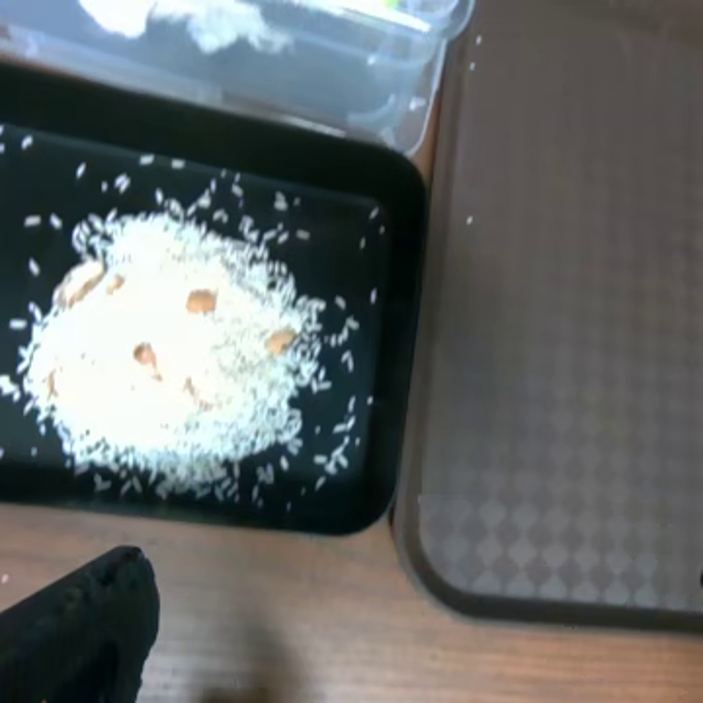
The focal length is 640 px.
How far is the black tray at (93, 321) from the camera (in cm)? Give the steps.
Real span ≈ 19.0 cm
Edge pixels: (76, 506), (116, 91)
Apparent span = √((116 - 76)² + (506 - 91)²) = 417 px
Distance = focal length × real span / apparent span = 640 × 19.0 / 417 = 29.2 cm
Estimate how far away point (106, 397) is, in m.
0.287
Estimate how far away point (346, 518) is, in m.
0.298
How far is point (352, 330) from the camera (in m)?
0.325
